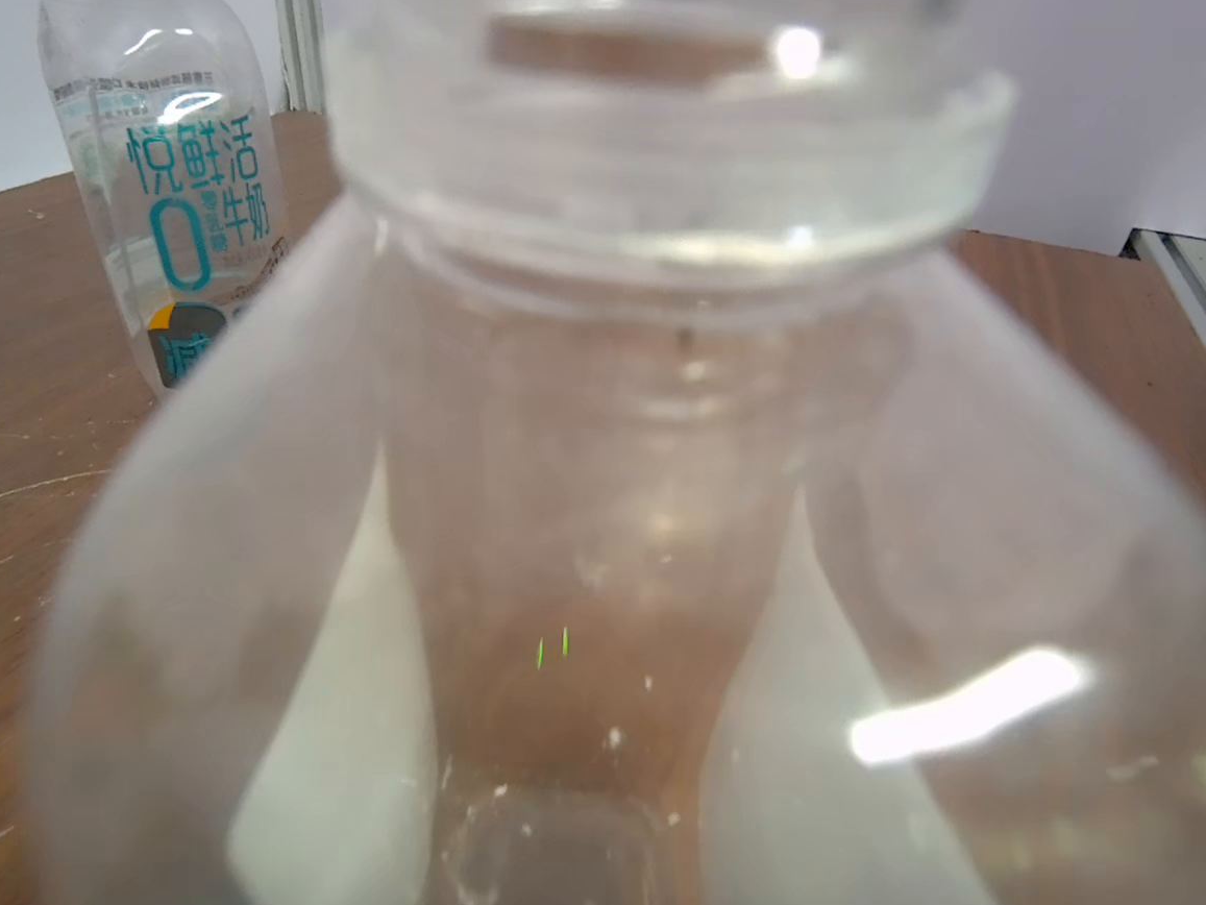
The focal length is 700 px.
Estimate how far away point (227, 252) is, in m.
0.248
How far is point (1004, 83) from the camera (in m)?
0.456
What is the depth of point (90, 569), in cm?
20.0
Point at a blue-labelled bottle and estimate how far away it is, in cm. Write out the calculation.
Pixel: (156, 140)
Edge pixels: (63, 135), (261, 72)
Span in the image = √((261 − 63)² + (135 − 72)²) = 208 px
Actual span ≈ 6.4 cm
Distance from the camera = focal length × actual span ÷ span in the image = 700 × 6.4 ÷ 208 = 21.5 cm
